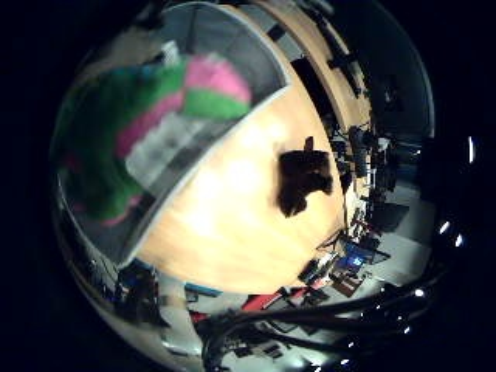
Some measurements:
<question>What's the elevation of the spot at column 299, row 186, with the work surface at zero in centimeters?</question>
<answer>approx. 7 cm</answer>
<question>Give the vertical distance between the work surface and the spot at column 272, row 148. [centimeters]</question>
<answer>approx. 0 cm</answer>
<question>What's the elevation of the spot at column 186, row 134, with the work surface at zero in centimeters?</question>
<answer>approx. 2 cm</answer>
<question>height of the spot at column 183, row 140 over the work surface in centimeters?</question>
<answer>approx. 2 cm</answer>
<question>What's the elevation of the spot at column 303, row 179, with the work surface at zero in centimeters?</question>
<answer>approx. 7 cm</answer>
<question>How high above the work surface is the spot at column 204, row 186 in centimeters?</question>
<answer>approx. 0 cm</answer>
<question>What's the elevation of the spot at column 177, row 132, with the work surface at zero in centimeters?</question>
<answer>approx. 2 cm</answer>
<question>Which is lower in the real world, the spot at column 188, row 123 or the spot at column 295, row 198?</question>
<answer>the spot at column 188, row 123</answer>
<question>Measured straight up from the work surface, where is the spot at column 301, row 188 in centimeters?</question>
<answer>approx. 7 cm</answer>
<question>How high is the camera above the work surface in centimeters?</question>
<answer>approx. 27 cm</answer>
